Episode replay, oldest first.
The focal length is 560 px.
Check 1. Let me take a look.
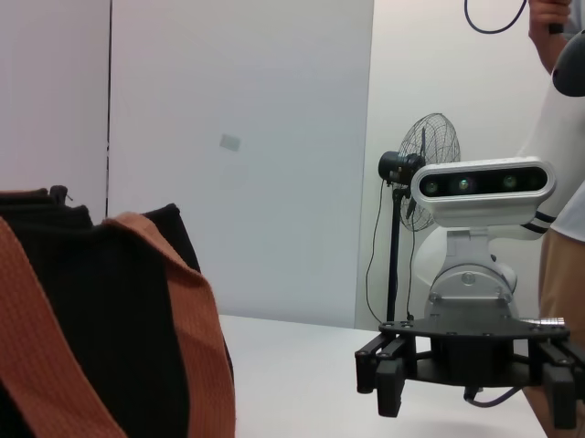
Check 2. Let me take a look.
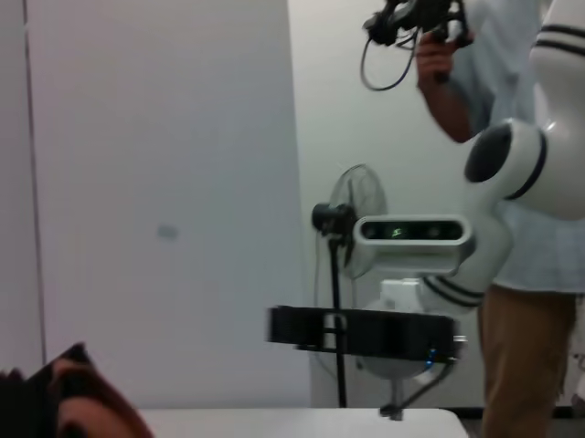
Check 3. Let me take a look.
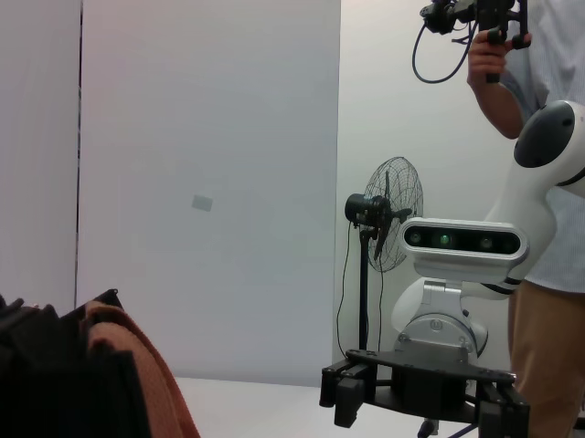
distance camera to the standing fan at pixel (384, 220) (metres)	2.63
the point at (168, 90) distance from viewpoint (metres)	0.85
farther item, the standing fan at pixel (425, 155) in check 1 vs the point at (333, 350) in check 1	standing fan at pixel (425, 155) in check 1
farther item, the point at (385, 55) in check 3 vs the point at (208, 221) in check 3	point at (385, 55) in check 3
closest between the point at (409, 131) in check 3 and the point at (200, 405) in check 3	point at (200, 405) in check 3
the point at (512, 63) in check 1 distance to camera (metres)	2.34
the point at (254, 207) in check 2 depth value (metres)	0.88
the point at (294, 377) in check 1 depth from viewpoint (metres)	0.61
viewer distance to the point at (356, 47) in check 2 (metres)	2.35
